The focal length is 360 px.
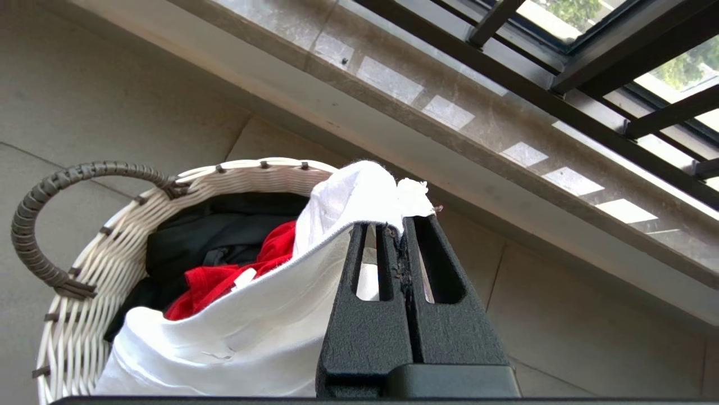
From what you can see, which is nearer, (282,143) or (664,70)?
(664,70)

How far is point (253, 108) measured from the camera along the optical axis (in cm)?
70.2

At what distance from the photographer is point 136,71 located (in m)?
0.68

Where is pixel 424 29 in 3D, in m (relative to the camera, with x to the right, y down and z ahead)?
(0.081, -0.224, 0.468)

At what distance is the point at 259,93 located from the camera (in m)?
0.64

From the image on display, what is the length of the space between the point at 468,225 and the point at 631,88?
38.0 centimetres

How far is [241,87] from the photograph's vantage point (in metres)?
0.65

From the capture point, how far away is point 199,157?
677 mm

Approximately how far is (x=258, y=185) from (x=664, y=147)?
1.855 ft

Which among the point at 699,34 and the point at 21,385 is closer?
the point at 699,34

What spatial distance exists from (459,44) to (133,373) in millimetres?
475

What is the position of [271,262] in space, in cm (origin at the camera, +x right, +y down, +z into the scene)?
(-8.8, 5.7, 35.1)

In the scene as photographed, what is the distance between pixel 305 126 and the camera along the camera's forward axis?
69.0cm

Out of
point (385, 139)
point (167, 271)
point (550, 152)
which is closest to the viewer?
point (167, 271)

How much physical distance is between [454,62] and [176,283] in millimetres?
455

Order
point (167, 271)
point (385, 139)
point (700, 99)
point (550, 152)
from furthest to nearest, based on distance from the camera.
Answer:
1. point (385, 139)
2. point (550, 152)
3. point (700, 99)
4. point (167, 271)

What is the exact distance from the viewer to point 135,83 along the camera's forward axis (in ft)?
2.21

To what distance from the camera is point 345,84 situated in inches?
19.41

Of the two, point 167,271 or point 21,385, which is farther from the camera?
point 21,385

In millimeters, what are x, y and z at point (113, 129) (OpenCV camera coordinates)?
(-446, -132, 648)

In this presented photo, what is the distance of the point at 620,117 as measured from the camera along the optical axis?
51.3cm

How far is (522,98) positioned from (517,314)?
1.594ft

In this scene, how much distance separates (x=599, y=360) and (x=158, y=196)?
0.93m
